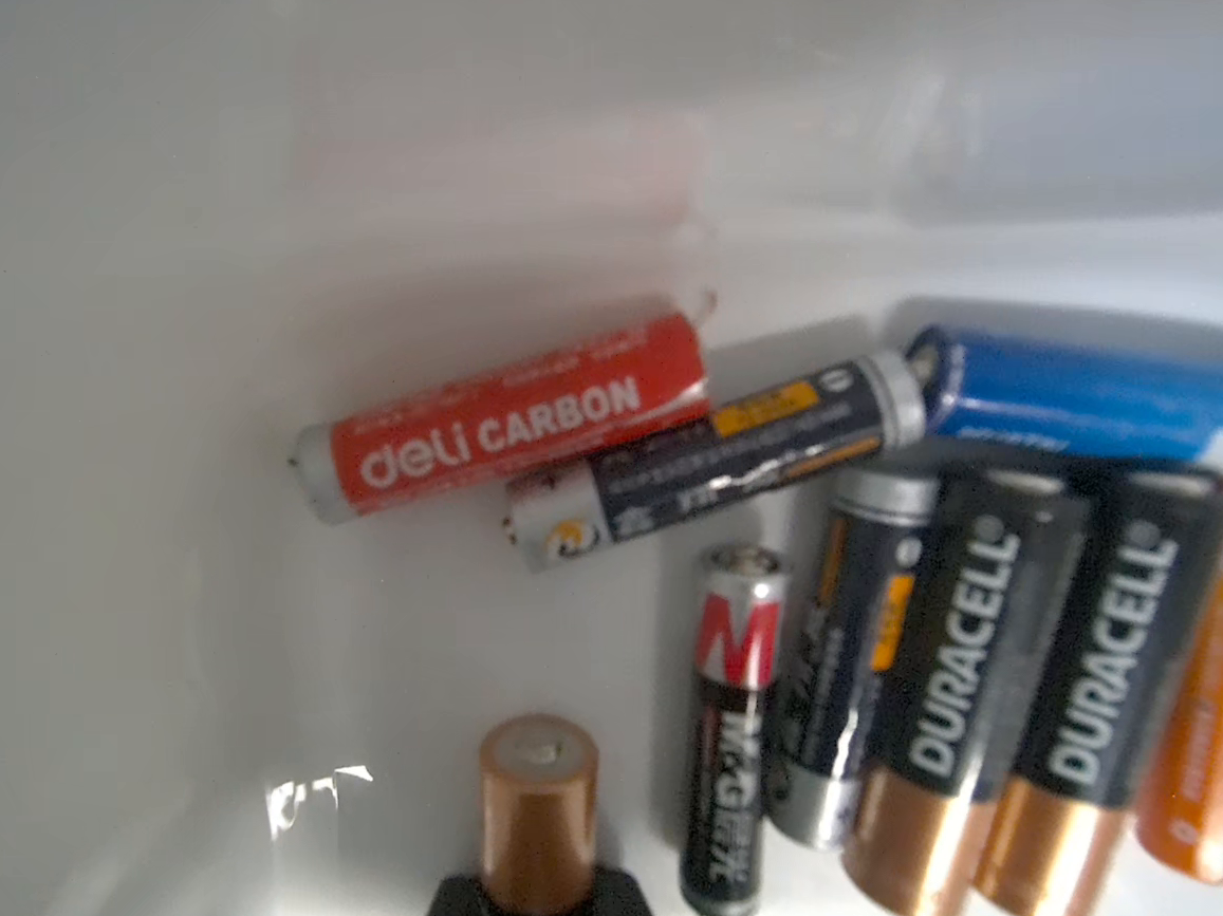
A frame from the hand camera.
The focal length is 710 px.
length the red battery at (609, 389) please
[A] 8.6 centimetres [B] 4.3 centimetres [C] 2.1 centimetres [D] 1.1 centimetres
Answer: B
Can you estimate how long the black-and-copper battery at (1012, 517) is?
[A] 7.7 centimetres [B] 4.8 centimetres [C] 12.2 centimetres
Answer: B
